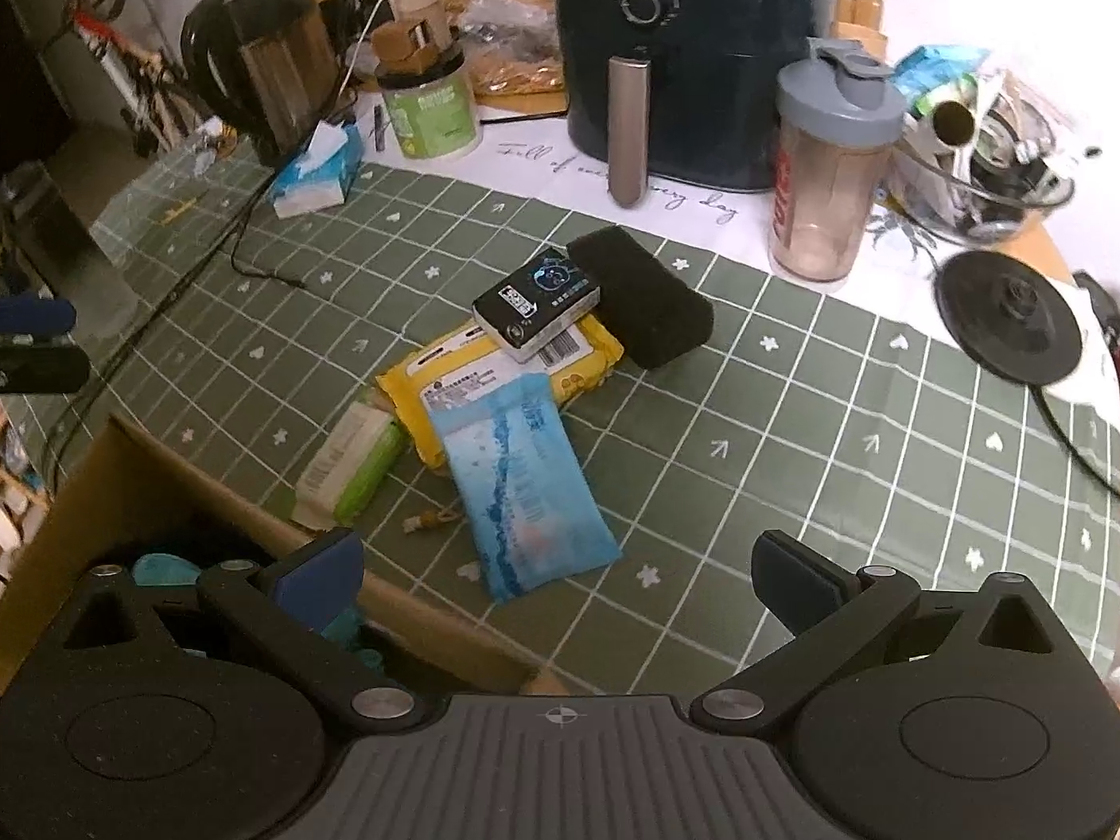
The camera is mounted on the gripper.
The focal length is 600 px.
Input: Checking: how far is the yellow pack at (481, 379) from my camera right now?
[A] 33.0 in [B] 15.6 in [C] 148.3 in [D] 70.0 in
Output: B
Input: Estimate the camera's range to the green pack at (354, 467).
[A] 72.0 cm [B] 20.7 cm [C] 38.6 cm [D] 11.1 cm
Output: C
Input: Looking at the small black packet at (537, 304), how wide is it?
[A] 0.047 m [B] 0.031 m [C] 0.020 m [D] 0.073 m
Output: D
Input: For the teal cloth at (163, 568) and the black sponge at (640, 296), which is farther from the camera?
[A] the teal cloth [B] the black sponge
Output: B
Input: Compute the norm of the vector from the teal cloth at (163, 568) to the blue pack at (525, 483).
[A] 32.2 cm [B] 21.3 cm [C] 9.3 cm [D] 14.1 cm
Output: B
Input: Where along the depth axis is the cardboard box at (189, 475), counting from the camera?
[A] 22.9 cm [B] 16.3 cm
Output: A
